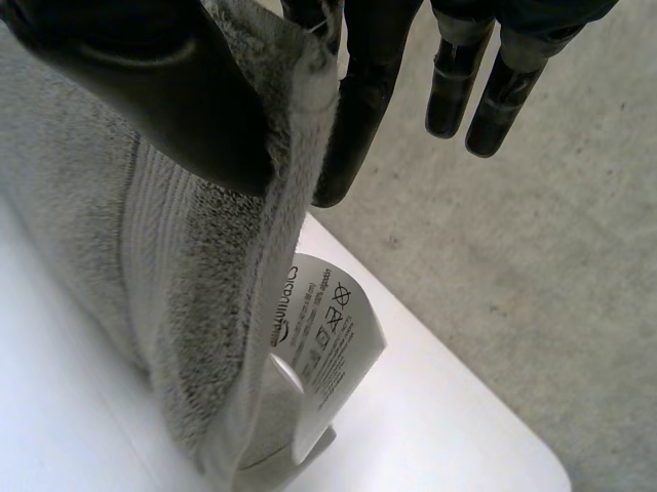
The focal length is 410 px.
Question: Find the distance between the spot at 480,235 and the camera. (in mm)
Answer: 662

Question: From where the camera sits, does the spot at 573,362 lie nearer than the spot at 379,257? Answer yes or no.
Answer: Yes

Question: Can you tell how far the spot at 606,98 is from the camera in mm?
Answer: 567

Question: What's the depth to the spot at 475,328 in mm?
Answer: 674

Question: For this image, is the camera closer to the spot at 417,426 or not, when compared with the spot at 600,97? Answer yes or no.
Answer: Yes

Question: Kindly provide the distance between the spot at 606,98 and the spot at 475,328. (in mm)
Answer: 392

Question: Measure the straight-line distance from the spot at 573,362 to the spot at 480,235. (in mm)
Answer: 234

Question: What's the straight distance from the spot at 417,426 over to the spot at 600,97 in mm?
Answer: 518

